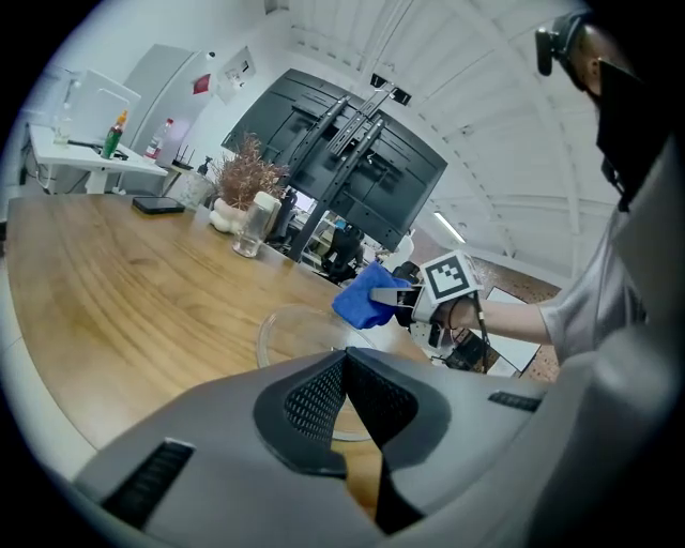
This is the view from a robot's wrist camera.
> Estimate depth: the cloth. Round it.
33 cm
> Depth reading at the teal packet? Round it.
Not in the image
